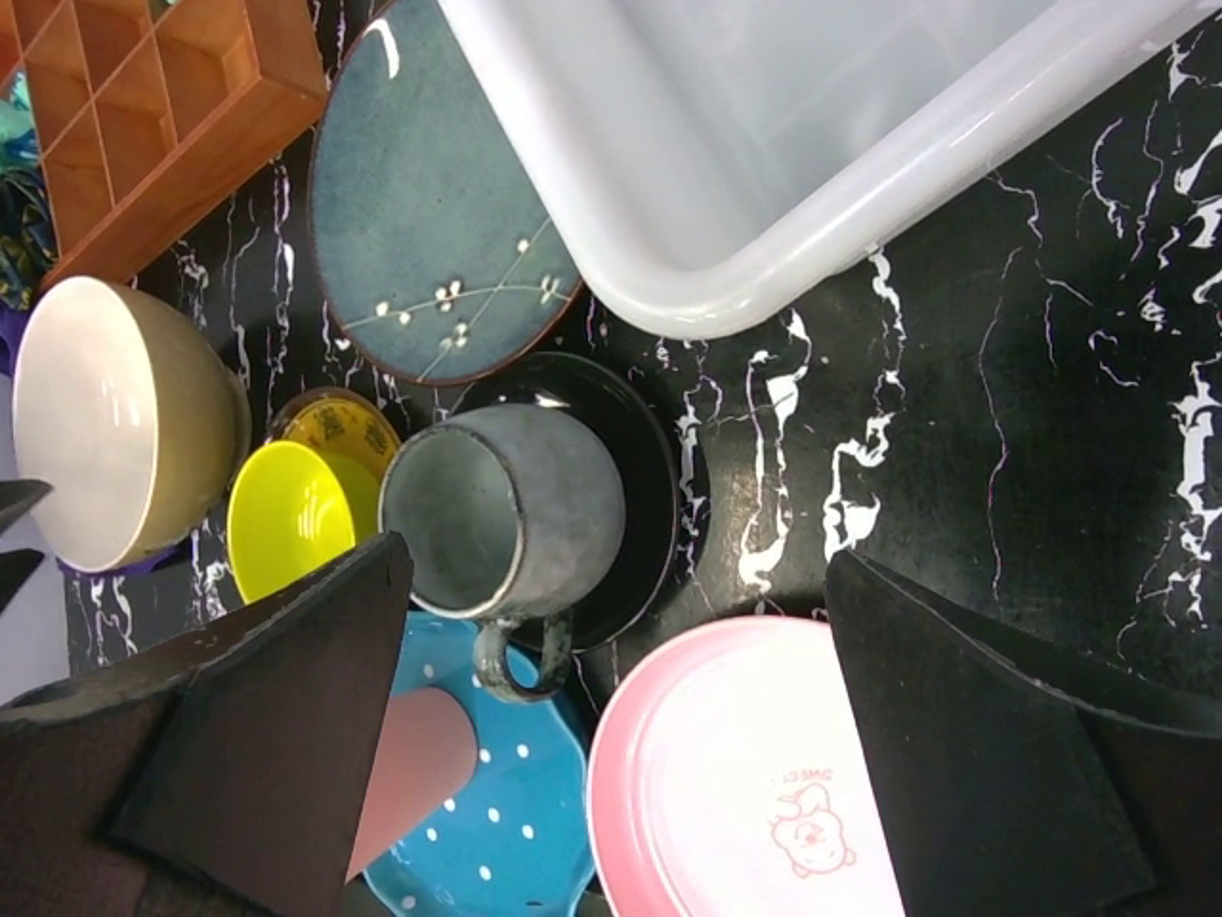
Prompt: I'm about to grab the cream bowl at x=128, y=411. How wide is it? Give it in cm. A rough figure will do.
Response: 17 cm

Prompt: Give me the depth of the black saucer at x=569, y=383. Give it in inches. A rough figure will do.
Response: 14 in

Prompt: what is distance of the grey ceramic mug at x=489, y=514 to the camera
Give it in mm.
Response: 382 mm

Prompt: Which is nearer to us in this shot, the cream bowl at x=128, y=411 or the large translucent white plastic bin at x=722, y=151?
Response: The large translucent white plastic bin

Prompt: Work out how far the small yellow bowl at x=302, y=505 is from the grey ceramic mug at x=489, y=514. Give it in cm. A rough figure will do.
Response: 15 cm

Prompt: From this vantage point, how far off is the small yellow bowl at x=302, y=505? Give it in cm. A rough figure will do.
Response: 46 cm

